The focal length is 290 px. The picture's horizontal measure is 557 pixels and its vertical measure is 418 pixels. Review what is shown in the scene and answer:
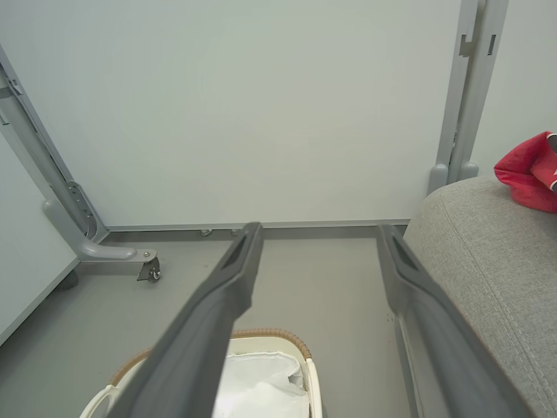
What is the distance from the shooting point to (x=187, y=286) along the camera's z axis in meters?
0.799

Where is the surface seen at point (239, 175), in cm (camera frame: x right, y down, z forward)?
(-10.0, -8.8, 77.8)

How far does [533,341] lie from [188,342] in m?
0.264

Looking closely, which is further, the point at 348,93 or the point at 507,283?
the point at 348,93

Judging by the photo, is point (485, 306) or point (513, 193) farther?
point (513, 193)

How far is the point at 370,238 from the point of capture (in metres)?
0.847

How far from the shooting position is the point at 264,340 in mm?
467

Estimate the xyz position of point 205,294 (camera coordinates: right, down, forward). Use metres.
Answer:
(-0.021, 0.024, 0.081)

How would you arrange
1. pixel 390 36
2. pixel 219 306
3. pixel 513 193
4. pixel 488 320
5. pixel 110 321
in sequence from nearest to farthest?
1. pixel 219 306
2. pixel 488 320
3. pixel 513 193
4. pixel 390 36
5. pixel 110 321

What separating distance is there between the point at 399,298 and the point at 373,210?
2.364ft

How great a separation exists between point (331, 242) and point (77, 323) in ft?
2.355

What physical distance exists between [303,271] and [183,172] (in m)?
0.425

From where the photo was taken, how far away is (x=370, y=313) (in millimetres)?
626

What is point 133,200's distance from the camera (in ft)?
2.914

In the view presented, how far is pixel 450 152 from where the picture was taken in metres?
0.641

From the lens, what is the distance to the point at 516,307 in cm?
21.6

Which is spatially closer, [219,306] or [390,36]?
[219,306]

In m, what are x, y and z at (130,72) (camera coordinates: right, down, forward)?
(-0.329, -0.303, 0.685)

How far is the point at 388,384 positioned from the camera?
48.8 centimetres

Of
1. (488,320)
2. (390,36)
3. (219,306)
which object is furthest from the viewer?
(390,36)

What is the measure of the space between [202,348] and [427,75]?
2.216 ft

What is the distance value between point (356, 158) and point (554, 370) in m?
0.578

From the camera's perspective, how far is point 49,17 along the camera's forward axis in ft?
2.115
